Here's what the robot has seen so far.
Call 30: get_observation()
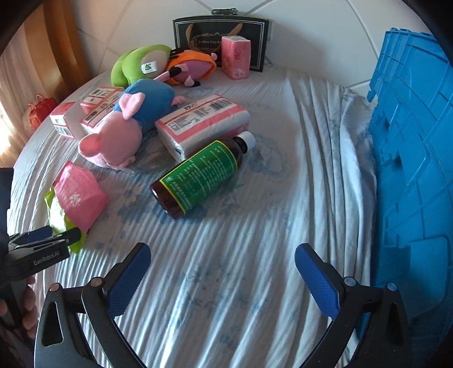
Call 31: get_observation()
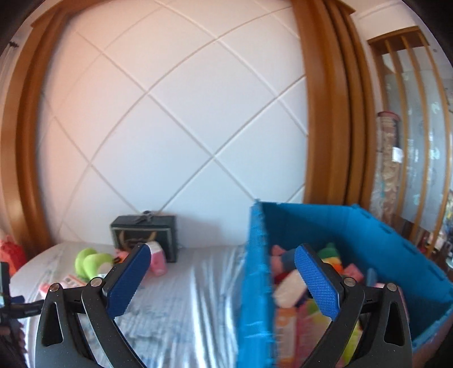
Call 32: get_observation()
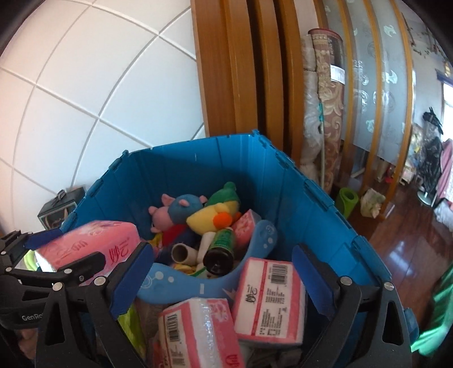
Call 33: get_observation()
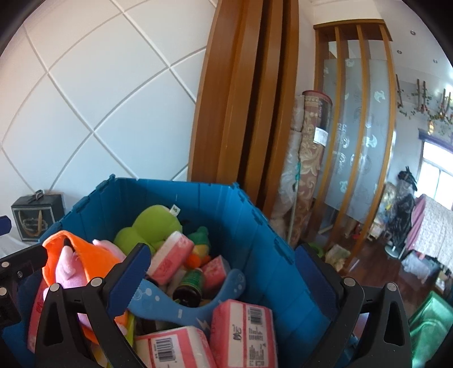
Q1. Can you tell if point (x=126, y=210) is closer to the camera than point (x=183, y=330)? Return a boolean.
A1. False

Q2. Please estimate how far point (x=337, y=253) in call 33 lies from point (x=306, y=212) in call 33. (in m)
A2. Around 0.413 m.

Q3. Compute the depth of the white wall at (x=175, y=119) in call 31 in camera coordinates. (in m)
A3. The white wall at (x=175, y=119) in call 31 sits about 0.656 m away.

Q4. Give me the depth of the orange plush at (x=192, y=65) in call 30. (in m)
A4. Looks like 0.309 m.

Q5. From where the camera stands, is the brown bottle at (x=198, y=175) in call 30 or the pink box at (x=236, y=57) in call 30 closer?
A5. The brown bottle is closer.

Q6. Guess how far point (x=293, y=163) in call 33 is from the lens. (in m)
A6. 0.906 m, roughly.

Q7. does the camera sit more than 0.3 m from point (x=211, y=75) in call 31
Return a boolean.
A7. True

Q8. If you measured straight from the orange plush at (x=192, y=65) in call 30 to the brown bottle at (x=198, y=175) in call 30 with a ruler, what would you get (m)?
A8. ~0.300 m

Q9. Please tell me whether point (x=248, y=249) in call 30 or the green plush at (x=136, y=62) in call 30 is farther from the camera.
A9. The green plush at (x=136, y=62) in call 30 is further.

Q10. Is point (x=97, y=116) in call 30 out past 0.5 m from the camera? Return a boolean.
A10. False

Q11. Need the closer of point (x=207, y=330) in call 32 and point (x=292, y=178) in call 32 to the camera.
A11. Point (x=207, y=330) in call 32 is closer to the camera.

